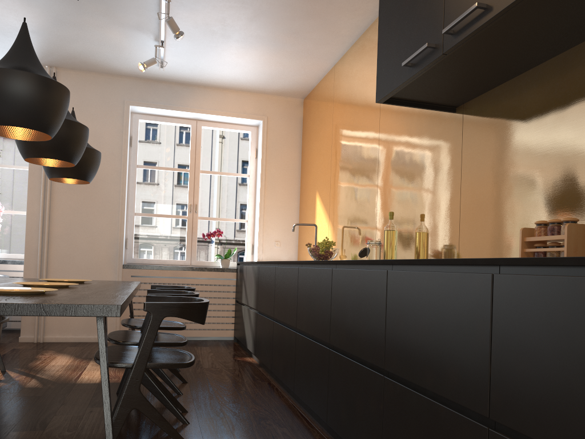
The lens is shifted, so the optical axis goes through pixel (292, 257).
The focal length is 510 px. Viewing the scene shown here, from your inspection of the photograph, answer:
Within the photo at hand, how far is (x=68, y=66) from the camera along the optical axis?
16.7ft

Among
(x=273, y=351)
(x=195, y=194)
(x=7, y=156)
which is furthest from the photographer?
(x=7, y=156)

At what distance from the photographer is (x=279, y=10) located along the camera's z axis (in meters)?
3.83

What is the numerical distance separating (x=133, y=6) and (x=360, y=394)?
338 centimetres

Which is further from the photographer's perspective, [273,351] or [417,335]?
[273,351]

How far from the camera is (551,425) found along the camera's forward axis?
1.11 meters

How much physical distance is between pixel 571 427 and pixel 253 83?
496 centimetres

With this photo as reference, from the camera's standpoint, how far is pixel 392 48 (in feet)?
8.20

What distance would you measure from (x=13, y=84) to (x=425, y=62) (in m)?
1.76

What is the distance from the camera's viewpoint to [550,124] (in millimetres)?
2102

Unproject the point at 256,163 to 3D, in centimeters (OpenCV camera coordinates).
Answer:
(-43, -111, 593)

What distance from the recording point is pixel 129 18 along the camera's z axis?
405cm

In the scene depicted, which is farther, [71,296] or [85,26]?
[85,26]

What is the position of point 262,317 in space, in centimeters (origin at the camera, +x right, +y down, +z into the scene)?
(-25, 49, 414)

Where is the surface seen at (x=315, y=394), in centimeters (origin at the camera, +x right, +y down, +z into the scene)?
(12, 74, 272)

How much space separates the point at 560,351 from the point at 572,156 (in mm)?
1190

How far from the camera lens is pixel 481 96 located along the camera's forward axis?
256 centimetres

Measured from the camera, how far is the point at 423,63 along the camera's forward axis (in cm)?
219

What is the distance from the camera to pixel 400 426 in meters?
1.78

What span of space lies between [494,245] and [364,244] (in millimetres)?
1569

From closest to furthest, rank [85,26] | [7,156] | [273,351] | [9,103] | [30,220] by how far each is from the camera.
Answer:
1. [9,103]
2. [273,351]
3. [85,26]
4. [30,220]
5. [7,156]

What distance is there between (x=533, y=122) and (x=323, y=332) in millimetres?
1397

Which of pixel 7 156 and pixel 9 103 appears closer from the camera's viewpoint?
pixel 9 103
